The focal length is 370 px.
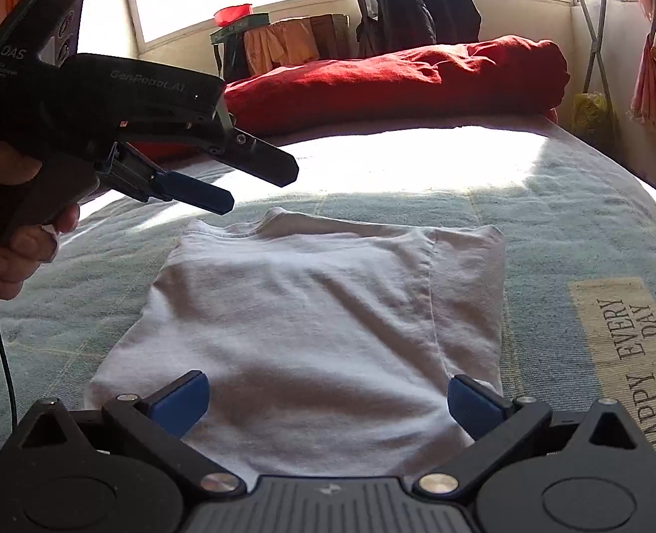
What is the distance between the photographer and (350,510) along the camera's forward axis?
0.047 m

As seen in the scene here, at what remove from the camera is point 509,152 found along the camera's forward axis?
482 millimetres

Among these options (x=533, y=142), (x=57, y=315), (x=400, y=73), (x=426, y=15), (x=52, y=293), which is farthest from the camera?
(x=426, y=15)

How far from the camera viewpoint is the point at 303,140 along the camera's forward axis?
0.675 meters

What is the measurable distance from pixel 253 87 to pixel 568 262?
75.4 centimetres

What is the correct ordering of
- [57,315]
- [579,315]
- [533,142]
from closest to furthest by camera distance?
[579,315], [57,315], [533,142]

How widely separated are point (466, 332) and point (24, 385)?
0.321m

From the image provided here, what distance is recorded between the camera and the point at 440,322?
198 mm

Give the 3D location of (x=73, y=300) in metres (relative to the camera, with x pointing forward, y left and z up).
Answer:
(0.307, 0.253, -0.029)

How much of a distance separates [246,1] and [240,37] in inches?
29.79

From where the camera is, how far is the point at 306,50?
1.621m

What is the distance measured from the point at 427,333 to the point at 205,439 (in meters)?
0.130

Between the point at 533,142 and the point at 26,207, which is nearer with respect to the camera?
the point at 26,207

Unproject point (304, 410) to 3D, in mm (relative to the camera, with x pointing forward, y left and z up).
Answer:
(171, 12, -70)

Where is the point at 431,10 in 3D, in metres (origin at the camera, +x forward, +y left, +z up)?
(1.467, -0.501, 1.273)

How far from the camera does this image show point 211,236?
0.328 meters

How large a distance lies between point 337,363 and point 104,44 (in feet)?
9.007

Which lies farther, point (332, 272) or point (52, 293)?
point (52, 293)

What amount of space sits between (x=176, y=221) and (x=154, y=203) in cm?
14.9

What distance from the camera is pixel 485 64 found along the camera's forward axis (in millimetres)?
674

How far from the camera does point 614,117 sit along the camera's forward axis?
153.8 cm

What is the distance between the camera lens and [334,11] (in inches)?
77.06

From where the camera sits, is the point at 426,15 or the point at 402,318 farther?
the point at 426,15
